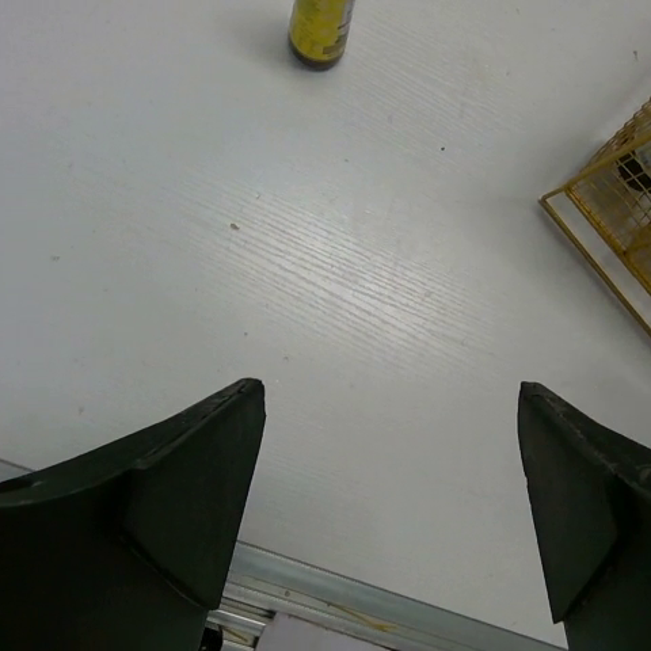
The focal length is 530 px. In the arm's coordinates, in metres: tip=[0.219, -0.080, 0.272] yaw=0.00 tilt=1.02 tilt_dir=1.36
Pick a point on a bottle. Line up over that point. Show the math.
Bottle: pixel (319, 21)
Spot straight below the gripper: (286, 384)
Gap right in the picture ≈ 0.007 m
Gap up in the picture ≈ 0.246 m
Picture right, in the arm's axes = (cos(yaw), sin(yaw)) = (cos(0.00), sin(0.00)) = (1.000, 0.000)
Picture up, in the arm's axes = (-sin(yaw), cos(yaw)) = (0.000, 1.000)
Move = gap right * picture right + gap up * picture up = 0.007 * (1.000, 0.000) + 0.246 * (0.000, 1.000) = (0.007, 0.246) m
New position = tip + move = (0.219, -0.080) + (0.007, 0.246) = (0.226, 0.166) m
Distance to move = sqrt(0.007^2 + 0.246^2) = 0.246 m
Lined up before moving (within 0.02 m)? 0.246 >= 0.02, so no
